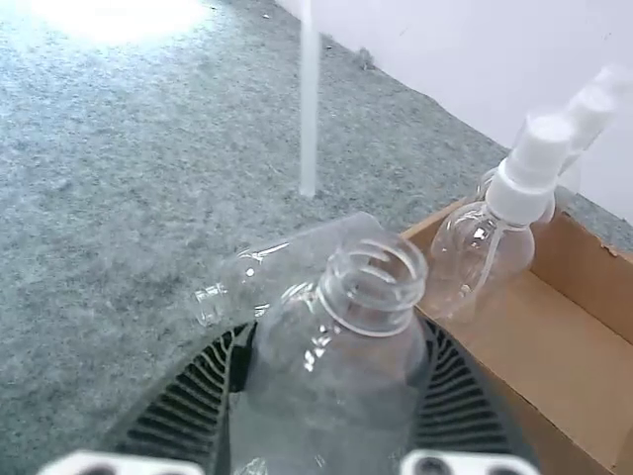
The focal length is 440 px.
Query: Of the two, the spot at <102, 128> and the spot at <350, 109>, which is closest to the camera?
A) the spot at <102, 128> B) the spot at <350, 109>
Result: A)
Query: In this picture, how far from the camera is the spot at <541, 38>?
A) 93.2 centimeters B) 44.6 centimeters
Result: B)
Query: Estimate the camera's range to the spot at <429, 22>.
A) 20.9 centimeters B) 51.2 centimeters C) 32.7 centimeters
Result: B)
